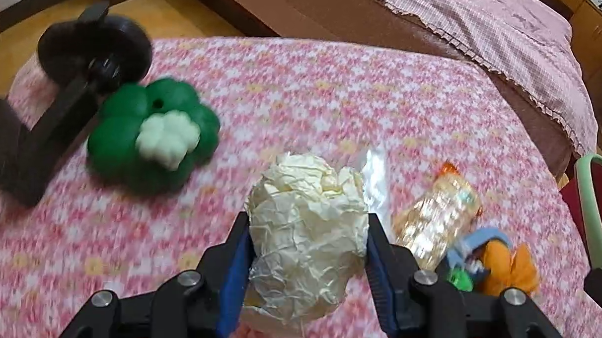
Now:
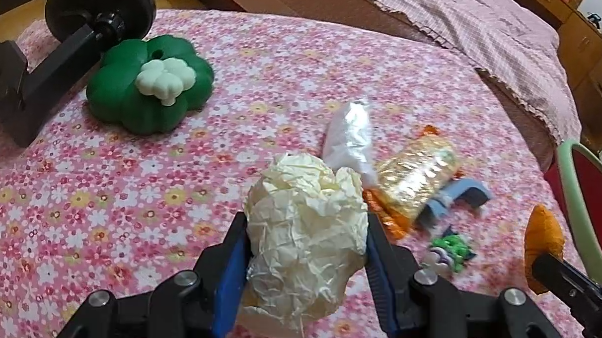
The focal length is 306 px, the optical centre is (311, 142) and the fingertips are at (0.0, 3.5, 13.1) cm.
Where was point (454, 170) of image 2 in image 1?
[473, 213]
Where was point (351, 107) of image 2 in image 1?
[368, 158]
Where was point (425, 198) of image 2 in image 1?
[444, 249]
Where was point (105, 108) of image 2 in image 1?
[108, 169]
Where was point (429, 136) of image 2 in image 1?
[448, 175]
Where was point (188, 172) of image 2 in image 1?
[199, 235]
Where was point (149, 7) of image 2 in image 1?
[144, 47]
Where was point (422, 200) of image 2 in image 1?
[440, 252]
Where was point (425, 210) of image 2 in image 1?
[443, 262]
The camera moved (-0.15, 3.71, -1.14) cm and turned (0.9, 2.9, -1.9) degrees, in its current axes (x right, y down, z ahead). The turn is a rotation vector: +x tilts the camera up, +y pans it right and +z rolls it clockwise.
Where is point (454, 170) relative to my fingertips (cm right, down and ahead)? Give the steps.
Match in image 1: (473, 213)
Lens distortion: too large to triangulate
Depth ~ 21.0 cm
Right of the camera ~ 10.6 cm
Down from the camera ~ 2.1 cm
From the fingertips = (right, down, depth) - fingertips = (10.6, 2.1, 21.0) - (0.0, 3.5, 13.1) = (10.6, -1.4, 7.9) cm
Between the fingers? no
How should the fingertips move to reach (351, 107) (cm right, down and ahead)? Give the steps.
Match in image 1: (368, 158)
Lens distortion: small
Corrected for the turn = (368, 158) rotated by (-0.9, -2.9, 1.9) degrees = (352, 164)
Disparity in y = 164 - 107 = 57 px
Pixels from centre = 164 - 142 = 22 px
Depth = (focal length * move down - pixels from centre * move ahead) / disparity = (306 * 3.71 - 22 * (-1.14)) / 57 = (1135.26 - (-25.08)) / 57 = 1160.34 / 57 = 20.4 cm
Right of the camera = (x - centre x) * depth / focal length = (351 - 311) * 20.4 / 306 = 2.7 cm
Down from the camera = (y - centre y) * depth / focal length = (107 - 142) * 20.4 / 306 = -2.3 cm
From the fingertips = (right, down, depth) - fingertips = (2.7, -2.3, 20.4) - (0.0, 3.5, 13.1) = (2.7, -5.8, 7.3) cm
Between the fingers? no
